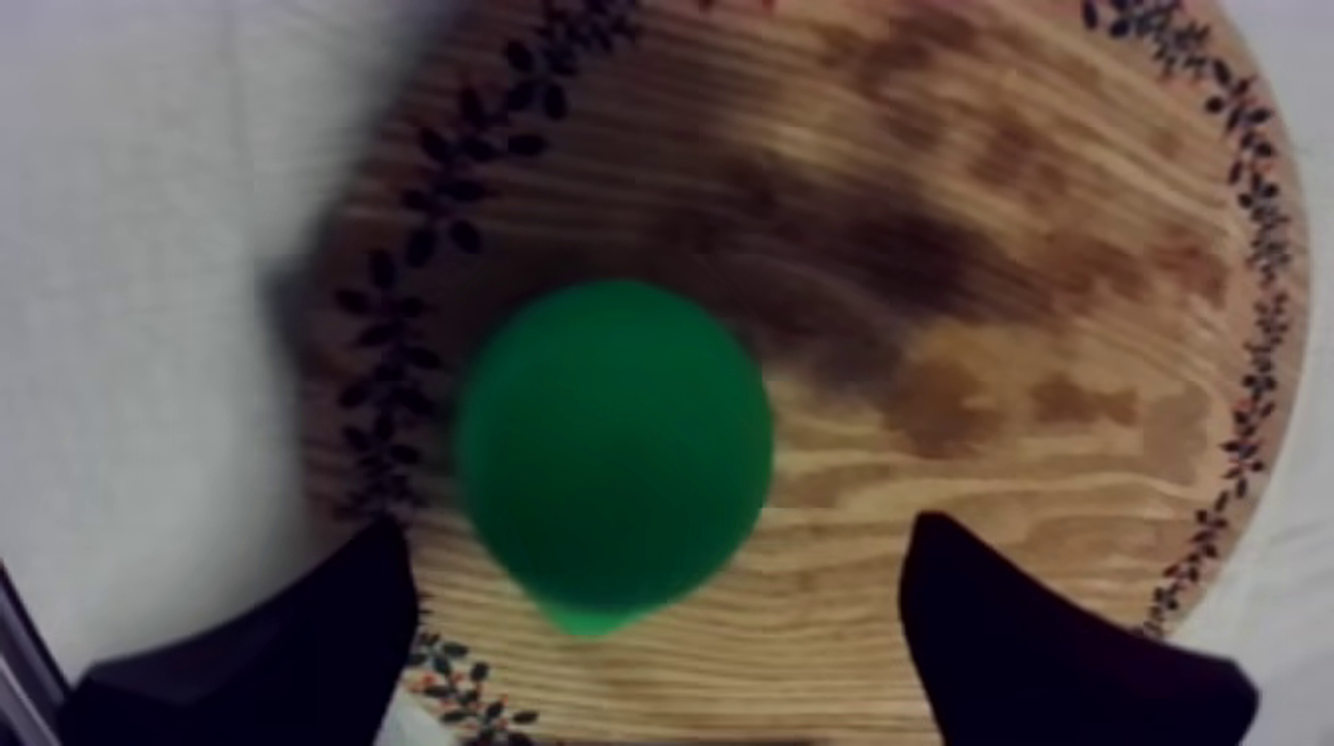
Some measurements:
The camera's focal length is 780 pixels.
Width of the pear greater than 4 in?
Nope.

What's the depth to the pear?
Roughly 5.1 in.

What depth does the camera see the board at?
Roughly 7.1 in.

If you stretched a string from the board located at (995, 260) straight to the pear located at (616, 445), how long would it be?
Roughly 4.4 in.

